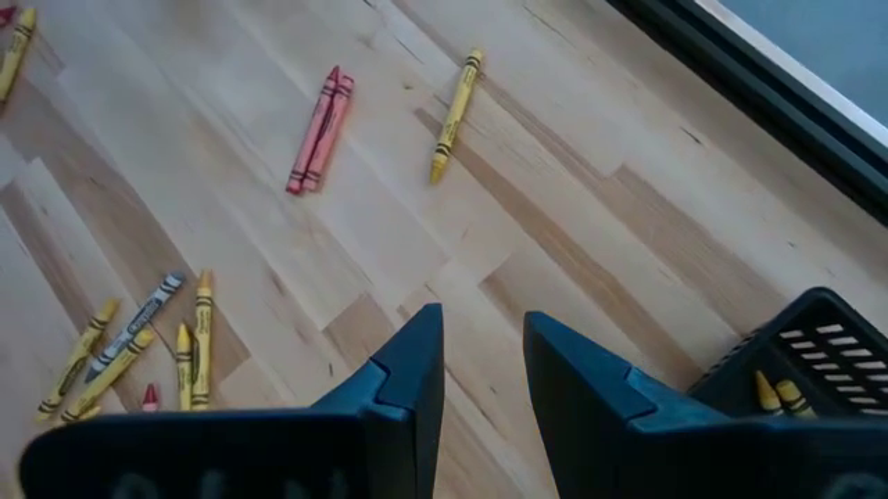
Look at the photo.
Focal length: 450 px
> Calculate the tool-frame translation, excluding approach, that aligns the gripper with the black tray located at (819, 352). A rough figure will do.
right 7 inches; down 3 inches
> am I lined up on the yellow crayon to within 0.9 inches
no
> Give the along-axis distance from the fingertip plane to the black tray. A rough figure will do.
4 inches
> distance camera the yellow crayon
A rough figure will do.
11 inches
